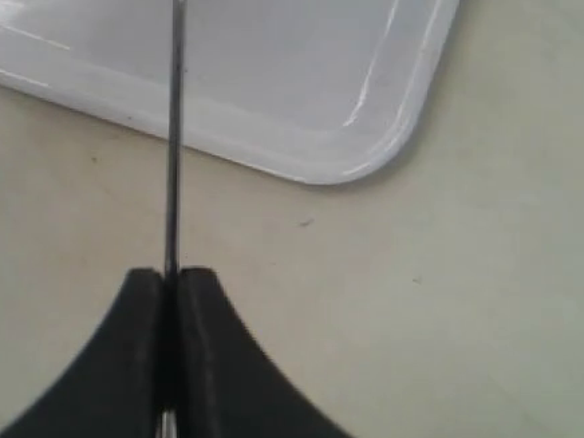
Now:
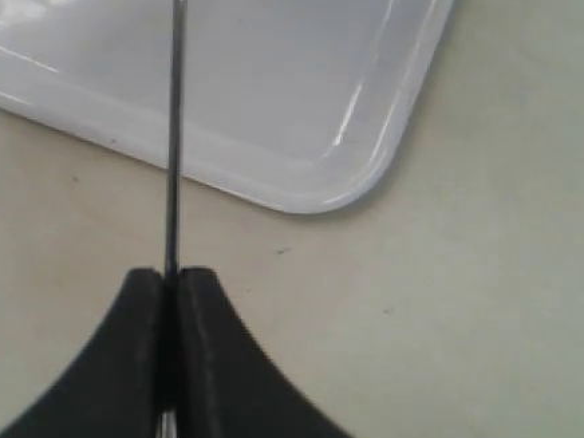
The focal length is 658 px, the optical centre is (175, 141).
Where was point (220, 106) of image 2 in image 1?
[236, 78]
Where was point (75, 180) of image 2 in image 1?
[93, 159]
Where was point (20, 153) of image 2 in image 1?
[37, 134]
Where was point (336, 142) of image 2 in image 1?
[357, 110]
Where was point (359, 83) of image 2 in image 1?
[378, 48]
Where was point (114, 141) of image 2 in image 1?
[130, 118]
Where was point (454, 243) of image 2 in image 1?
[481, 207]
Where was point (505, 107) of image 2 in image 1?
[531, 66]
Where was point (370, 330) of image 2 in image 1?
[397, 298]
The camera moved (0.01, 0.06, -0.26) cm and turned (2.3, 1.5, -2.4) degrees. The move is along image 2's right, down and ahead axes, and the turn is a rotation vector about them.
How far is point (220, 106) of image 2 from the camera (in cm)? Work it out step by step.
In image 1: (236, 78)
Lens distortion: small
Corrected for the turn = (236, 78) rotated by (-2.3, -1.5, 2.4) degrees = (221, 107)
Shift in x = 221 - 220 = 1 px, too small to triangulate
Estimated depth ≈ 22.6 cm
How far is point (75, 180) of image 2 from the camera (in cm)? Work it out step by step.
In image 1: (93, 159)
Lens distortion: small
Corrected for the turn = (93, 159) rotated by (-2.3, -1.5, 2.4) degrees = (74, 182)
Shift in y = 182 - 180 = 2 px, too small to triangulate
Estimated depth ≈ 23.1 cm
